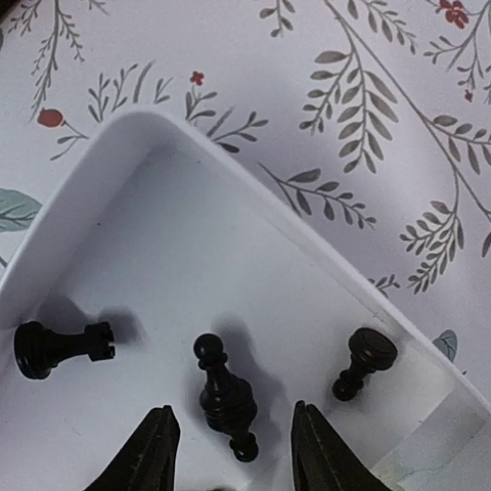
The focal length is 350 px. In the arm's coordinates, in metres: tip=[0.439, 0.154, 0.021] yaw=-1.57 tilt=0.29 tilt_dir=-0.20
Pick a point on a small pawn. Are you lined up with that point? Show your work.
Small pawn: pixel (227, 401)
Going straight down, the gripper lands at: (232, 421)
Error right in the image ~ -0.001 m
Error up in the image ~ 0.007 m
Image right, in the arm's axes = (cos(yaw), sin(yaw)) = (cos(-1.57), sin(-1.57)) = (0.001, -1.000)
Image up, in the arm's axes = (-sin(yaw), cos(yaw)) = (1.000, 0.001)
Move = error right * image right + error up * image up = -0.001 * (0.001, -1.000) + 0.007 * (1.000, 0.001) = (0.007, 0.001) m
Goal = tip + move = (0.439, 0.154) + (0.007, 0.001) = (0.446, 0.155) m
Length of the move = sqrt(0.007**2 + 0.001**2) = 0.007 m
Lined up (within 0.02 m)? 0.007 < 0.02, so yes
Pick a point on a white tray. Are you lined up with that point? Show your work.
White tray: pixel (161, 242)
Going straight down, the gripper lands at: (232, 421)
Error right in the image ~ -0.018 m
Error up in the image ~ 0.052 m
Image right, in the arm's axes = (cos(yaw), sin(yaw)) = (cos(-1.57), sin(-1.57)) = (0.001, -1.000)
Image up, in the arm's axes = (-sin(yaw), cos(yaw)) = (1.000, 0.001)
Move = error right * image right + error up * image up = -0.018 * (0.001, -1.000) + 0.052 * (1.000, 0.001) = (0.052, 0.018) m
Goal = tip + move = (0.439, 0.154) + (0.052, 0.018) = (0.491, 0.172) m
Length of the move = sqrt(0.052**2 + 0.018**2) = 0.055 m
Lined up (within 0.02 m)? 0.055 >= 0.02, so no
